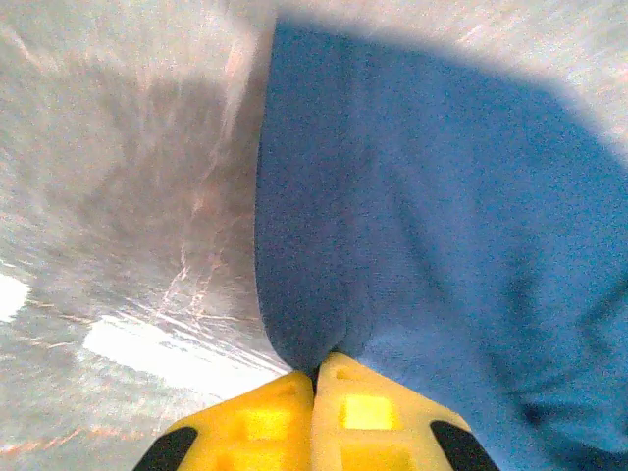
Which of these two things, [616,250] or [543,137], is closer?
[543,137]

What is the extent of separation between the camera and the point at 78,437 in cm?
12.3

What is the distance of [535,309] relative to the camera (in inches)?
6.49

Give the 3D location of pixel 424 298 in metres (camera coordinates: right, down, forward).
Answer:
(0.044, 0.024, 0.147)

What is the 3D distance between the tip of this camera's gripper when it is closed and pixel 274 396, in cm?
2.2

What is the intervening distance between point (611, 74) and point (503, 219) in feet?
0.237

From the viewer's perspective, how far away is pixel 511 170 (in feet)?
0.480

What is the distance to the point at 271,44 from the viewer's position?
0.109 meters

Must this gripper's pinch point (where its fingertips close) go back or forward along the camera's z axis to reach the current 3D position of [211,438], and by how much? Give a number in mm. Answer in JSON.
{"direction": "back", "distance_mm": 32}

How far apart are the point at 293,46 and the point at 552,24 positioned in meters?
0.097

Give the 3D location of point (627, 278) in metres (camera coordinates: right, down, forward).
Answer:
(0.146, 0.019, 0.175)

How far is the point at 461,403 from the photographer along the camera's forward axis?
0.550 ft

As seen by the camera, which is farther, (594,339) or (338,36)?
(594,339)

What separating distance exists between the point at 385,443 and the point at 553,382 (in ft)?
0.527

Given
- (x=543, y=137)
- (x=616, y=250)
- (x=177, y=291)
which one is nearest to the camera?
(x=177, y=291)

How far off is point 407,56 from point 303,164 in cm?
4.8

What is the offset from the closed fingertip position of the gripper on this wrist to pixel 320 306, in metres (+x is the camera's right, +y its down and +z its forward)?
(0.003, -0.010, 0.040)

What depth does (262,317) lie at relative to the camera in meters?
0.131

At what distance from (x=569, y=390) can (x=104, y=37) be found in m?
0.229

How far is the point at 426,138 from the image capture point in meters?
0.131

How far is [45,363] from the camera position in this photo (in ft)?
0.373

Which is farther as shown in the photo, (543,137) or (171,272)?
(543,137)

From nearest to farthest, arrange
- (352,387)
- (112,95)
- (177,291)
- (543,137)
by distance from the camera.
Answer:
1. (352,387)
2. (112,95)
3. (177,291)
4. (543,137)

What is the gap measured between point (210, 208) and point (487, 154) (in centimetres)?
10.1

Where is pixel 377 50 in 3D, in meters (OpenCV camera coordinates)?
(0.021, -0.057, 0.118)

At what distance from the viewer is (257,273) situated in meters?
0.127

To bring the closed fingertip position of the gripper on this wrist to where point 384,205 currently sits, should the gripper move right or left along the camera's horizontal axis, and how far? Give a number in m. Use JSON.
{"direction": "right", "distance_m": 0.024}
